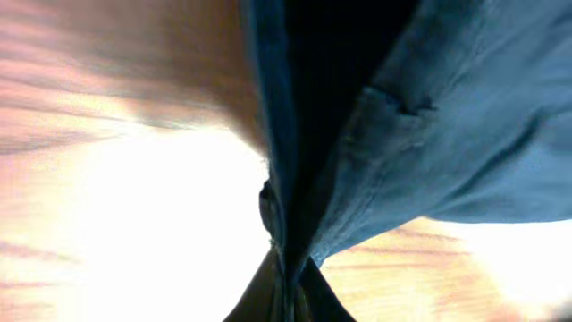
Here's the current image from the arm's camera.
How far is point (483, 181) from me, looking through this camera? No need to be exact. Say it as you would aloud.
Nineteen centimetres
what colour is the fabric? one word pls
blue
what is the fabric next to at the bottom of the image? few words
the dark gripper tips
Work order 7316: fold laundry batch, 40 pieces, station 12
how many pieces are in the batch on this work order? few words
40 pieces
So how far away from us is the blue cloth at pixel (447, 134) in this picture? No need to be exact. Say it as you would aloud.
Seventeen centimetres
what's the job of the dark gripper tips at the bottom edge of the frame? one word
grasping
Check: point (157, 114) nearer than 10 centimetres to camera?
No
